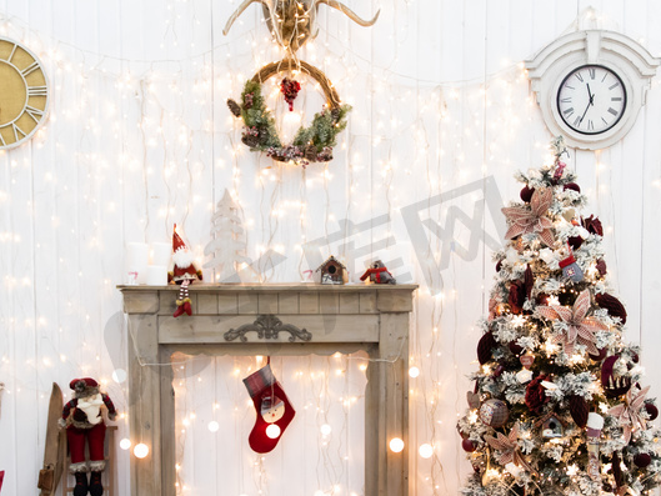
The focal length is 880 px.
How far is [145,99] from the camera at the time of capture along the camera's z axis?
148 inches

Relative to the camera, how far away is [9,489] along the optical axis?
3.73 meters

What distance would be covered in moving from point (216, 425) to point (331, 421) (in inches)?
19.4

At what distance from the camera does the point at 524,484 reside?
3043 millimetres

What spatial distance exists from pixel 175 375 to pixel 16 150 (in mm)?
1170

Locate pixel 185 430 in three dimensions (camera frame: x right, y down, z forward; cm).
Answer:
(-62, 79, 374)

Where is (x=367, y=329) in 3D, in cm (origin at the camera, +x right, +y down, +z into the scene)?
(15, 33, 354)

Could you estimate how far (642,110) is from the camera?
380 cm

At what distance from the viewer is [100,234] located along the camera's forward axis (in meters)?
3.74

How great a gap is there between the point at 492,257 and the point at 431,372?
0.56 m

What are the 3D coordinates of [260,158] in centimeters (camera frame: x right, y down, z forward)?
(-30, -38, 376)

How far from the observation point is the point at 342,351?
3617 millimetres

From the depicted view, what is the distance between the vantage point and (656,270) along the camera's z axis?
149 inches

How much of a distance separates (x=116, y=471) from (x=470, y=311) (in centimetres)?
166

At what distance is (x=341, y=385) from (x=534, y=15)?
177 centimetres

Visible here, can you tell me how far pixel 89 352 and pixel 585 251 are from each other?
2070 millimetres

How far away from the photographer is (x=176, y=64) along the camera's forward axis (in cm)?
376

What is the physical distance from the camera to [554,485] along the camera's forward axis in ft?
9.82
